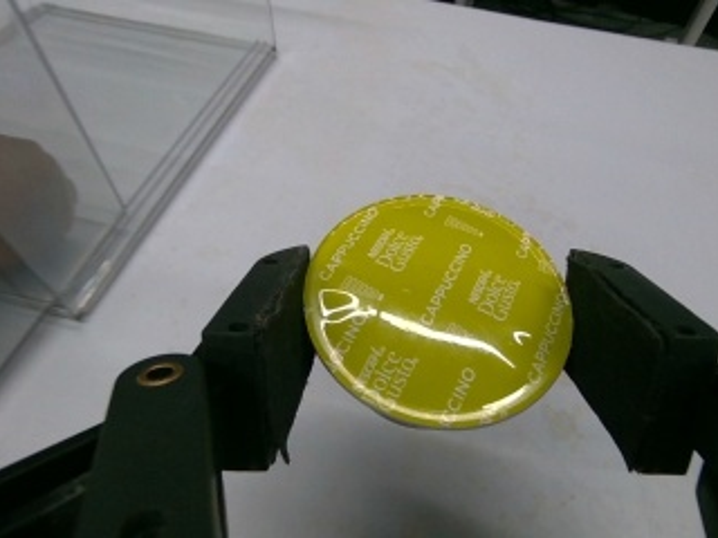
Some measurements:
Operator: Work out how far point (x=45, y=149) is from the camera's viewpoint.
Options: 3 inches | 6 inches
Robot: 6 inches
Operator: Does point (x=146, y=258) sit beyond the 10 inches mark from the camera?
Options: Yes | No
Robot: No
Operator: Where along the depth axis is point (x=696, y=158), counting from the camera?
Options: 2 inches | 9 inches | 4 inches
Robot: 9 inches
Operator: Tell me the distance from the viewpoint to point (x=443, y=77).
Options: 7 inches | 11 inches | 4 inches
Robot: 11 inches
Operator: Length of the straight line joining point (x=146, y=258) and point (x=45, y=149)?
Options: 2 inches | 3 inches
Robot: 2 inches
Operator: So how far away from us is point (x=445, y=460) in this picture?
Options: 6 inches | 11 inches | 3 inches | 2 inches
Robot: 6 inches
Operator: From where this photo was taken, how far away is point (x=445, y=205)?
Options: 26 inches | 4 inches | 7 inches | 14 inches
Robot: 4 inches
